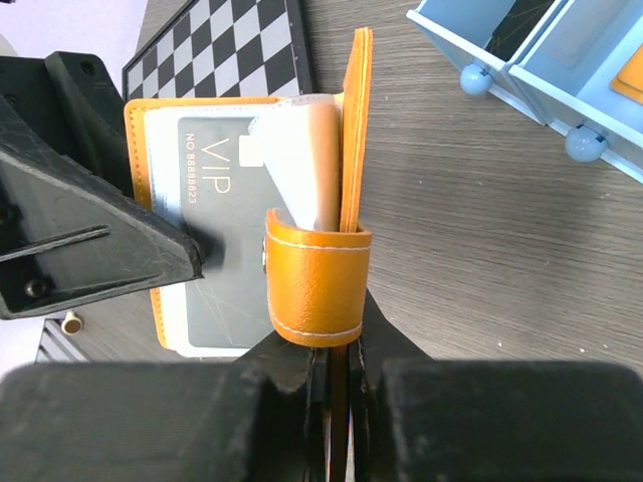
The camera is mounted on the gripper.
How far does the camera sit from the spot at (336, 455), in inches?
3.7 inches.
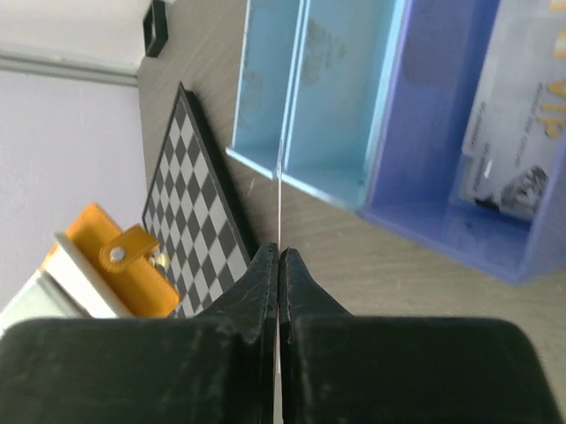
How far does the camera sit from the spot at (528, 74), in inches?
7.0 inches.
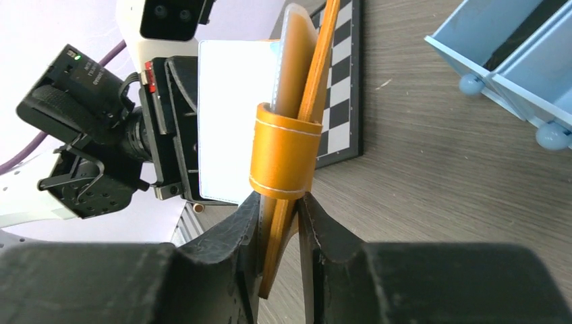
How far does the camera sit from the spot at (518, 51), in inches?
7.3 inches.
